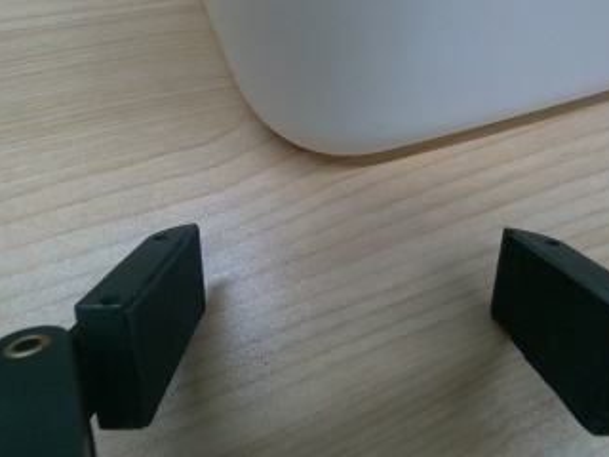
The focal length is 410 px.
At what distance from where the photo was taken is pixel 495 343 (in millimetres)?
104

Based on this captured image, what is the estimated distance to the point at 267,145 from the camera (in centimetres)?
13.4

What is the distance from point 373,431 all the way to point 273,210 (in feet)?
0.21

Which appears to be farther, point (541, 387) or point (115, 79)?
point (115, 79)

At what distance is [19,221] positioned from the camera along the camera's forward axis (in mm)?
120

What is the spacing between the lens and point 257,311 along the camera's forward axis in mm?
108

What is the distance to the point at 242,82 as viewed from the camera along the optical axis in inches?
4.79

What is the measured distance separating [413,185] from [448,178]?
12mm

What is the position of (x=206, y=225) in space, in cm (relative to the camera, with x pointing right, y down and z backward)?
(-2.8, -0.1, -12.0)

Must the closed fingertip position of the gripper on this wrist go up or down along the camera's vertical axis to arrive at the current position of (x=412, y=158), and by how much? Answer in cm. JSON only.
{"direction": "up", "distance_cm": 3.0}

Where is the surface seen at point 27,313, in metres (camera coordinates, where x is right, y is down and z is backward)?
(-0.072, 0.022, -0.107)

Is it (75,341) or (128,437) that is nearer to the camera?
(75,341)

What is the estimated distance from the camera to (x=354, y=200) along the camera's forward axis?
124 millimetres

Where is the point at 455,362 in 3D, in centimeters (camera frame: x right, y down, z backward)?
(3.8, 3.3, -10.2)

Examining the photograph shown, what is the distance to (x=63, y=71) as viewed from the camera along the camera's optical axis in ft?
0.49

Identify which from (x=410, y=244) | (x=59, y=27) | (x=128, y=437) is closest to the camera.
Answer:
(x=128, y=437)

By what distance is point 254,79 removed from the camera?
0.11 meters

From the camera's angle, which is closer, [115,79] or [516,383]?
[516,383]

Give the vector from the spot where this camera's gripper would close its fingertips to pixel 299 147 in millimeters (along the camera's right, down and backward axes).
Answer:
(-12, -34, -20)

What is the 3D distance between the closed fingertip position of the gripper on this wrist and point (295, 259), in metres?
0.01

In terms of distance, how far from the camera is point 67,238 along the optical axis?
0.387 feet

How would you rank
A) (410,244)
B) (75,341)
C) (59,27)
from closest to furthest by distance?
(75,341)
(410,244)
(59,27)

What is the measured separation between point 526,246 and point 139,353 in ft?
0.24

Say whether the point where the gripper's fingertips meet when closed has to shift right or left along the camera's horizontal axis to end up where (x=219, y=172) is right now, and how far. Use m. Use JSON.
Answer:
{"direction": "left", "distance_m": 0.037}

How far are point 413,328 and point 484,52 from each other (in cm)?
7.4

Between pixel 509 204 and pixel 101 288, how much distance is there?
0.11 m

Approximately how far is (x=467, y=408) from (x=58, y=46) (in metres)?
0.18
